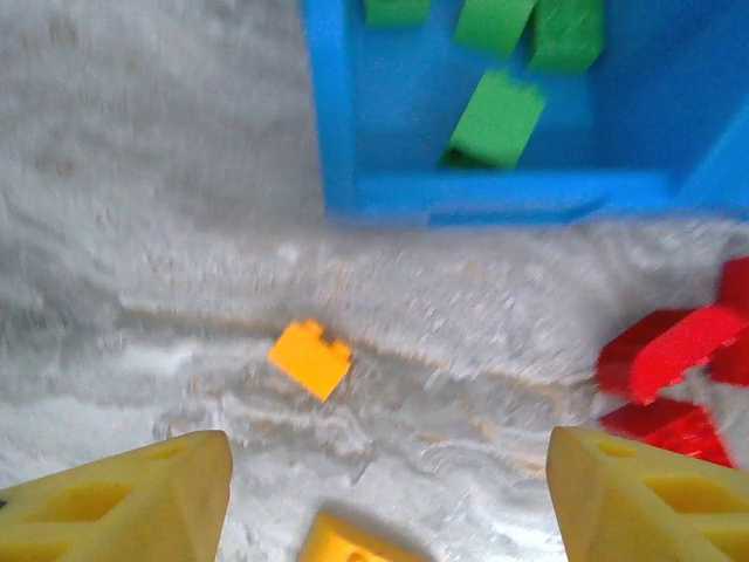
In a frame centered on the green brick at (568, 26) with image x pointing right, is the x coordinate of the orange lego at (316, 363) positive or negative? negative
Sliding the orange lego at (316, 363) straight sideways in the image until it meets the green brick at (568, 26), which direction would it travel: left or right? right
